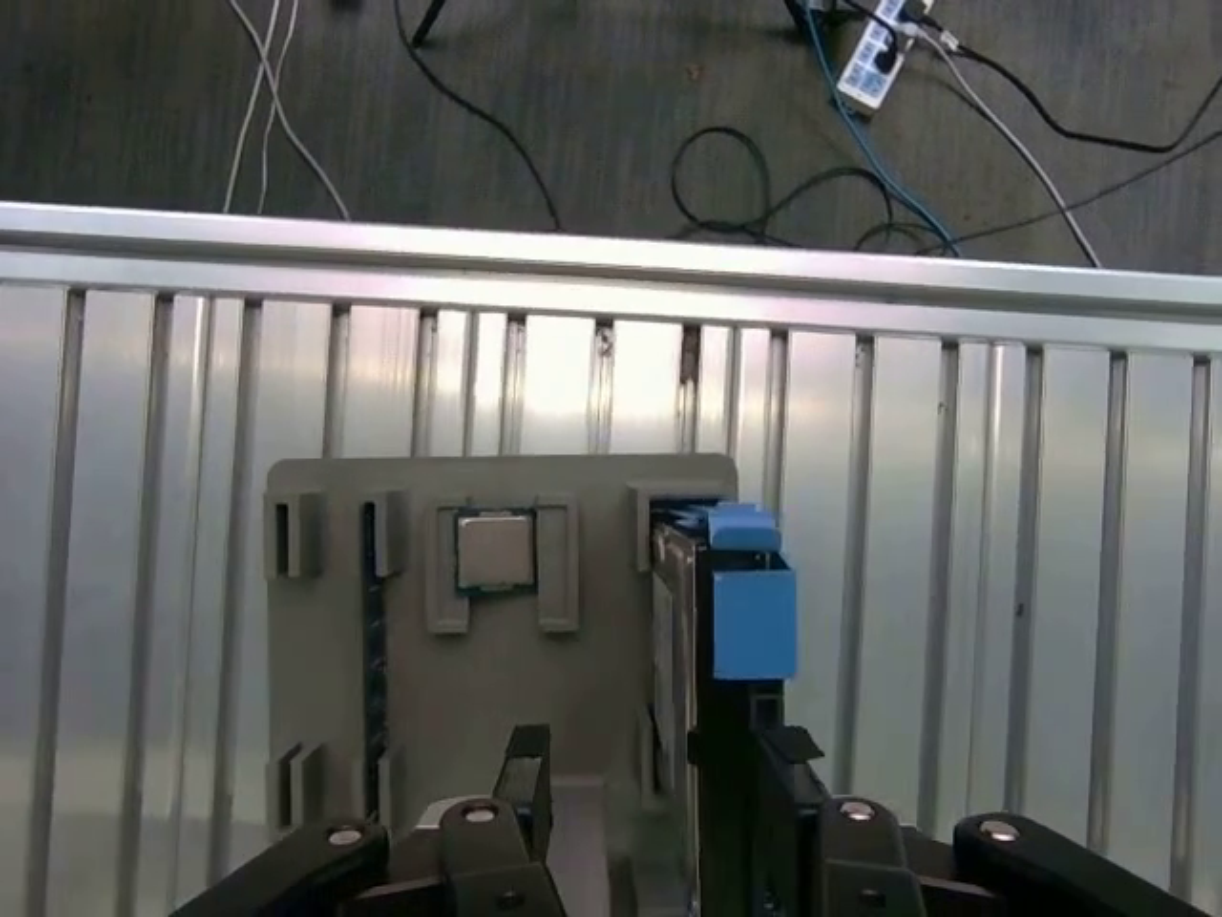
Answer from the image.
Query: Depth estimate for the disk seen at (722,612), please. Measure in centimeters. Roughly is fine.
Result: Approximately 18 centimeters.
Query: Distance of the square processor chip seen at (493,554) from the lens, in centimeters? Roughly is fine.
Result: Approximately 32 centimeters.
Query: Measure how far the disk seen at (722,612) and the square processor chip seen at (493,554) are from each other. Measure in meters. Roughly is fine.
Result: I'd say 0.16 meters.
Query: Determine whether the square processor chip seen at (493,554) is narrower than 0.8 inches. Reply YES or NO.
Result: NO.
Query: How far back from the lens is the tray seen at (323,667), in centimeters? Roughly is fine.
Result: Around 33 centimeters.
